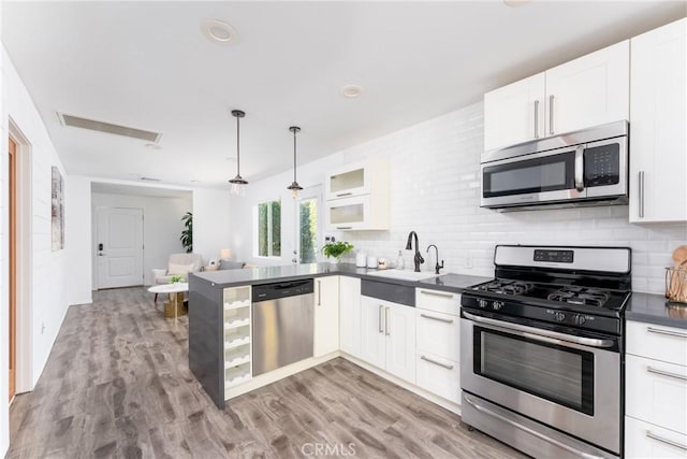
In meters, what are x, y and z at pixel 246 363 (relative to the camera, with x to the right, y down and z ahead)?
(-0.81, 1.11, 2.45)

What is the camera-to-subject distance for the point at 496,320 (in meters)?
1.82

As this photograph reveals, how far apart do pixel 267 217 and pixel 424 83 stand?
435 centimetres

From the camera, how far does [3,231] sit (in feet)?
5.93

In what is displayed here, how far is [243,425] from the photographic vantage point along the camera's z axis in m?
2.03

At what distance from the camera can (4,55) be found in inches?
72.5

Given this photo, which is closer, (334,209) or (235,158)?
(334,209)

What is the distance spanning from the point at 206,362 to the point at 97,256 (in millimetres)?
6730

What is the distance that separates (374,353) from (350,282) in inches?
27.1

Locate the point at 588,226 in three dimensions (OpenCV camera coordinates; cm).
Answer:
(169, -2, 203)

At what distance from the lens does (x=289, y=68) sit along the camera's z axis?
6.79 ft

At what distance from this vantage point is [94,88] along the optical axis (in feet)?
7.65

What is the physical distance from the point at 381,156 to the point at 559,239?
2.00m

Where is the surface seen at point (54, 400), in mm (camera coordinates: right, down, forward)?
(-2282, 1346, 2324)

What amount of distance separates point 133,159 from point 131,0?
3.64m

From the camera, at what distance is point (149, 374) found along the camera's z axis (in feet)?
9.00

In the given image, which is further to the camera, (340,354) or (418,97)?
(340,354)

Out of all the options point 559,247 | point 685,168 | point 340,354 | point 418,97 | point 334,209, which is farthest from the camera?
point 334,209

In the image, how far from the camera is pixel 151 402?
2299 millimetres

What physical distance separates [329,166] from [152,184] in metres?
4.30

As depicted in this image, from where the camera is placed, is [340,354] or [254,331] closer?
[254,331]

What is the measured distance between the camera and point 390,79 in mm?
2221

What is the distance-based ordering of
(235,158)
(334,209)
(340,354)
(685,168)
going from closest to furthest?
(685,168) < (340,354) < (334,209) < (235,158)
